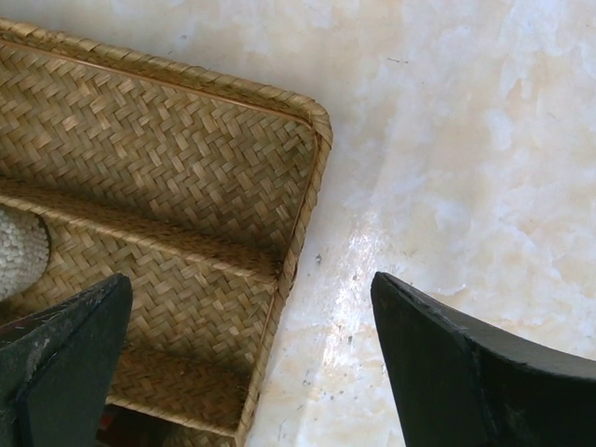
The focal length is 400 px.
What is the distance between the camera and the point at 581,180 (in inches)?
10.22

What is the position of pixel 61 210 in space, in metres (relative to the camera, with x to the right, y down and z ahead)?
(-0.117, -0.006, 0.188)

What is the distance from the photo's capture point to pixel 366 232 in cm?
25.7

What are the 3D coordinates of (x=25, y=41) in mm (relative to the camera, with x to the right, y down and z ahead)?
(-164, -110, 227)

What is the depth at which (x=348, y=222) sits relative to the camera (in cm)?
25.6

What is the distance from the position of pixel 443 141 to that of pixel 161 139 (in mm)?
173

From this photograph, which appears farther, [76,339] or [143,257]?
[143,257]

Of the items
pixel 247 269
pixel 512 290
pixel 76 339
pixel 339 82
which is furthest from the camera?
pixel 512 290

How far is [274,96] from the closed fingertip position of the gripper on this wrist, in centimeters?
8.7

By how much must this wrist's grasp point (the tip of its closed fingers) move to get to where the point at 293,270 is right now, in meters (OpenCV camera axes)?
(0.015, 0.001, 0.049)

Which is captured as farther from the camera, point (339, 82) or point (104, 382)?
point (339, 82)

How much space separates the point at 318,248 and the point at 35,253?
175 mm

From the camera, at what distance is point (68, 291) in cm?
25.1

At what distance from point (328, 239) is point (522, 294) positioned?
0.129m

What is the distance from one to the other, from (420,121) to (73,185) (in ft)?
0.721

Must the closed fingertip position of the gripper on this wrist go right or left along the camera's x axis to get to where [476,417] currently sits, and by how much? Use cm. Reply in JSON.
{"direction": "right", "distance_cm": 5.3}

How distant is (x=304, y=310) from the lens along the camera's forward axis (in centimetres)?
26.1

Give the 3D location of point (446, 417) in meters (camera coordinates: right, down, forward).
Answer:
(0.034, 0.045, 0.095)

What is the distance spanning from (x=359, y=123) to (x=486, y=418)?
0.196 meters

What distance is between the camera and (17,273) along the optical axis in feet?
0.716

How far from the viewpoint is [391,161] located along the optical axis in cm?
25.3

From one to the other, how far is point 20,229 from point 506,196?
0.293 meters

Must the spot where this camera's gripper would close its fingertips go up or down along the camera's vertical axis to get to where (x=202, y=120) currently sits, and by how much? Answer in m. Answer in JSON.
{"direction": "up", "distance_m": 0.084}

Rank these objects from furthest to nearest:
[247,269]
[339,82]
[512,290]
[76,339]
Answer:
[512,290]
[339,82]
[247,269]
[76,339]

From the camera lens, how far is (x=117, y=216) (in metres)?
0.219

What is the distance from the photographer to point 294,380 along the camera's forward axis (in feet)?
0.875

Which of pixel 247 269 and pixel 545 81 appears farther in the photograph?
pixel 545 81
